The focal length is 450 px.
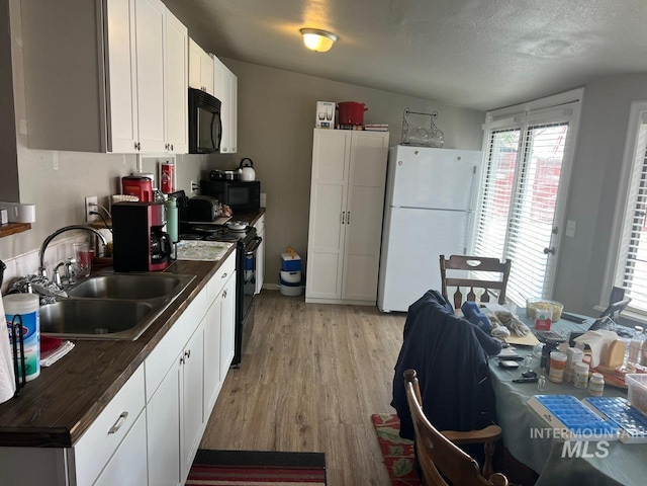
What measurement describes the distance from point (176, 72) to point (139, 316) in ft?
5.03

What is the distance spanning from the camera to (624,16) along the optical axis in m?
1.84

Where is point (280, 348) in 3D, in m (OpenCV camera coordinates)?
(-0.34, 0.84, 3.60)

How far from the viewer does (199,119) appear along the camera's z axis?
122 inches

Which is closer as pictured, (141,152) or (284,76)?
(141,152)

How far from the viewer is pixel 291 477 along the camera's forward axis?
218cm

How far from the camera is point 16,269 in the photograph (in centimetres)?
171

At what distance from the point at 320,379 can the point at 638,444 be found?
213 centimetres

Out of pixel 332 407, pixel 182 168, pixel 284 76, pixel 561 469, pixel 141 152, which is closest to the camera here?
pixel 561 469

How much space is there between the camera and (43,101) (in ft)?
5.71

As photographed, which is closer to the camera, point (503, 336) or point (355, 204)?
point (503, 336)

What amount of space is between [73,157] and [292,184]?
3130 millimetres

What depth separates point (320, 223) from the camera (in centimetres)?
463

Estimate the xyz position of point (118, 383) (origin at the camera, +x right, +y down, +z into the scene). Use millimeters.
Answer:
(-527, 361, 1169)

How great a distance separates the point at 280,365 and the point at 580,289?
2117mm

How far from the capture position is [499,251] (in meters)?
4.16

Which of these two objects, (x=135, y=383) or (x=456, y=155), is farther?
(x=456, y=155)

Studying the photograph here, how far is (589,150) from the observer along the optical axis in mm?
2932

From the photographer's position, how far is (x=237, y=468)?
2221 mm

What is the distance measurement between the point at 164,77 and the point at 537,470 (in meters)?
2.39

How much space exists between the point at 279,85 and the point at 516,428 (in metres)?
4.27

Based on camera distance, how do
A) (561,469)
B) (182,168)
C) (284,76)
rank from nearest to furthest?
1. (561,469)
2. (182,168)
3. (284,76)

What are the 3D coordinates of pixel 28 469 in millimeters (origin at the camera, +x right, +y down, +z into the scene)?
(-636, 488, 979)
